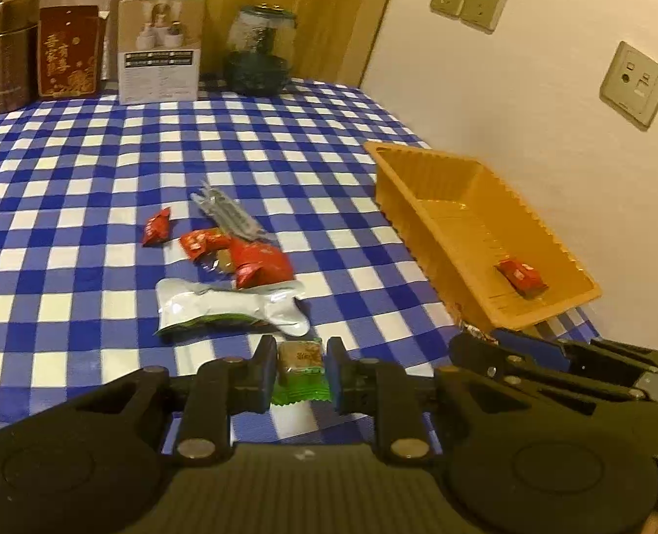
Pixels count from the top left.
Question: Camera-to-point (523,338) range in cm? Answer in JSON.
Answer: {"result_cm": 19.2}

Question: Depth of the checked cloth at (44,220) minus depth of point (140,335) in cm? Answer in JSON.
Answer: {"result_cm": 3.8}

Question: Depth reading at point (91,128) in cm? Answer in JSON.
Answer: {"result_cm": 41.3}

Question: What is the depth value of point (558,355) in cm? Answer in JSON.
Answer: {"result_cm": 16.8}

